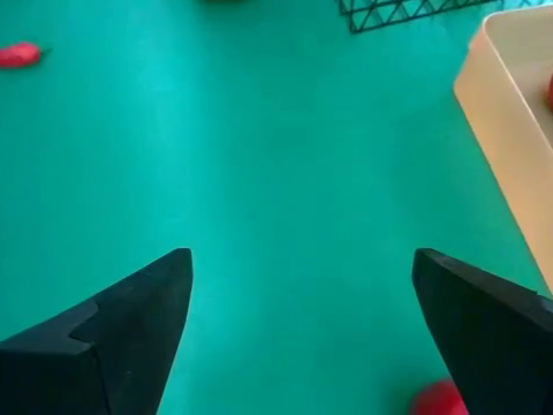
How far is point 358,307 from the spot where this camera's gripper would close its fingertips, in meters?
0.175

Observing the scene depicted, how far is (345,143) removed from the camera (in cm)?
31.5

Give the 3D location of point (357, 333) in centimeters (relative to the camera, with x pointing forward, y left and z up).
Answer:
(26.2, -5.7, -8.8)

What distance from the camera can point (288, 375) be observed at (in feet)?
0.823

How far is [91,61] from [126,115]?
0.069m

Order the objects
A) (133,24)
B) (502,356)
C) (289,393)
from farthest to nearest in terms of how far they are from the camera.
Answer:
(133,24) > (289,393) > (502,356)

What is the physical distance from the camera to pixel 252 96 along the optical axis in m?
0.328

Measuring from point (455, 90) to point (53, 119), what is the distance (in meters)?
0.350

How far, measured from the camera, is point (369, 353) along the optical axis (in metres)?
0.258

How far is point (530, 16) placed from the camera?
0.291 m

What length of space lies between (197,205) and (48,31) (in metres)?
0.229

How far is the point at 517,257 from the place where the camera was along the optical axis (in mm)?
285

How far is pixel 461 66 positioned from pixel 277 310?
0.281m

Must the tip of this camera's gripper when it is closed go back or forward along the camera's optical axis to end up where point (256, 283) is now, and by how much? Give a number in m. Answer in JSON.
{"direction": "forward", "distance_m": 0.163}

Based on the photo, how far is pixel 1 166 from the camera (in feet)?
0.973

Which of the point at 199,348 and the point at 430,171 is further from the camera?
the point at 430,171

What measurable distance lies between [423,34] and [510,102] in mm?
134

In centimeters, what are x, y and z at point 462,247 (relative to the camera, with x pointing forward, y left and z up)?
(28.7, -14.3, -3.0)

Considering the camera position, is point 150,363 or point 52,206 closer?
point 150,363

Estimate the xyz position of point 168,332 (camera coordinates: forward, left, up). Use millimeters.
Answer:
(87, 25, -29)

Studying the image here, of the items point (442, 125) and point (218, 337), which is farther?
point (442, 125)

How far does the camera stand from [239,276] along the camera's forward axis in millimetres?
273

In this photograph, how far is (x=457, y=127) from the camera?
0.325 metres

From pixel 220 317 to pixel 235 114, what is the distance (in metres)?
0.167

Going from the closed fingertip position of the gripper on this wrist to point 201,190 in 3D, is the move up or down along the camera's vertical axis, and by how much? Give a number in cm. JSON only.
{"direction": "up", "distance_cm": 3.1}

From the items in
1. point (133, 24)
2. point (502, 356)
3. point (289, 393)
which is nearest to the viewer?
point (502, 356)

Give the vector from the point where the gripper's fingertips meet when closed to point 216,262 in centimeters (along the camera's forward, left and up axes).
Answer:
(16.7, 5.5, -2.2)
